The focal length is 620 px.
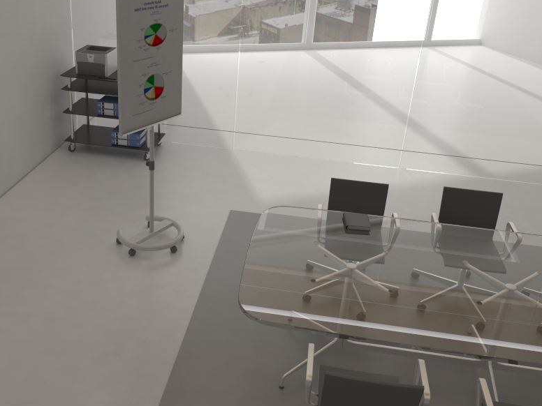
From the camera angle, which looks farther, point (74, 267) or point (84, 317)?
point (74, 267)

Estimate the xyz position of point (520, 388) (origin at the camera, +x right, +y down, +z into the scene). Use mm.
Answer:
(1535, 1141, 3921)

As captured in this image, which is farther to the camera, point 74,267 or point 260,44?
point 260,44

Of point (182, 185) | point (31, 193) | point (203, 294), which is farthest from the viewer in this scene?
point (182, 185)

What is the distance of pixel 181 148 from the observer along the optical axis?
6.99m

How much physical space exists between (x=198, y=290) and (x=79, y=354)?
3.35 feet

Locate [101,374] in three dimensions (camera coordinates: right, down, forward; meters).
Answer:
(-1.01, 1.03, 3.68)

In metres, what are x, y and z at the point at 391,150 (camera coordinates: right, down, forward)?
(1.33, -0.58, 6.91)

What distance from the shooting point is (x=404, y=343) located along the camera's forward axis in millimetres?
3056

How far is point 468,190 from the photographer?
4604 mm

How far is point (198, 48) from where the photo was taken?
6.63 m

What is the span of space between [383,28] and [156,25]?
286 cm

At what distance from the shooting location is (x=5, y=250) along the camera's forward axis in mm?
4798

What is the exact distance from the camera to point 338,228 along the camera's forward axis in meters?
4.06

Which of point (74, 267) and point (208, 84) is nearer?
point (74, 267)

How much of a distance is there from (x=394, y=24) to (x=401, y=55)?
33 centimetres

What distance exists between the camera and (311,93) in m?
6.72

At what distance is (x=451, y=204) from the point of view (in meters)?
4.64

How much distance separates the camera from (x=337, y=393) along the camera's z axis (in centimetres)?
275

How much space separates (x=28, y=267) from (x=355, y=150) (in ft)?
12.4

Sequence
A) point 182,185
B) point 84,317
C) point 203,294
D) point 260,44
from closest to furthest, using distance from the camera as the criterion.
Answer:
point 84,317 → point 203,294 → point 182,185 → point 260,44

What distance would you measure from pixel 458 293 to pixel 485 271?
0.35 m

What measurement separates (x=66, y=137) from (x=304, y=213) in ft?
12.5
